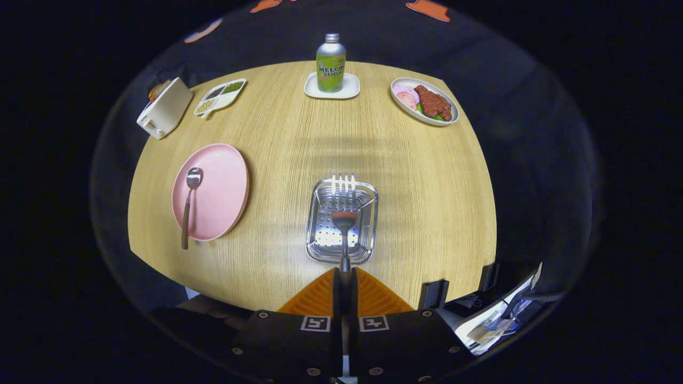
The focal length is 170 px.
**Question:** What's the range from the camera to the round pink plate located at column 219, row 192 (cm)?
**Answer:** Depth: 27.4 cm.

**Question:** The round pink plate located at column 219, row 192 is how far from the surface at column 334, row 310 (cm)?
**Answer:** It's about 31.9 cm.

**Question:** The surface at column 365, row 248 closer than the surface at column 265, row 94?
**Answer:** yep

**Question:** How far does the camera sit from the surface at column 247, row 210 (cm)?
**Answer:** The surface at column 247, row 210 sits about 27.5 cm away.

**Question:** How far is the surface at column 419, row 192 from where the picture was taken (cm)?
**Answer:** Its depth is about 31.0 cm.

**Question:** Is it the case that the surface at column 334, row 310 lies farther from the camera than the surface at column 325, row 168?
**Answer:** nope

